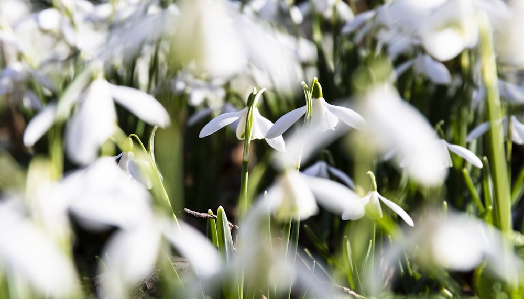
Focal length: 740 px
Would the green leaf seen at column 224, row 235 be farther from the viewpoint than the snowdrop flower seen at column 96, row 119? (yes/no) Yes
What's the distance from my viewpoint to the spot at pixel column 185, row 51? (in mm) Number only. 188
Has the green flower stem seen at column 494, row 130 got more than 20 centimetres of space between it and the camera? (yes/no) Yes
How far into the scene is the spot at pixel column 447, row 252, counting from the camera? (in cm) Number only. 24.4
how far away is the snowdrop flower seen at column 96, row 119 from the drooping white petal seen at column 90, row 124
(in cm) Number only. 0.4
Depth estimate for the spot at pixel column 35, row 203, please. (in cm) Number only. 20.4
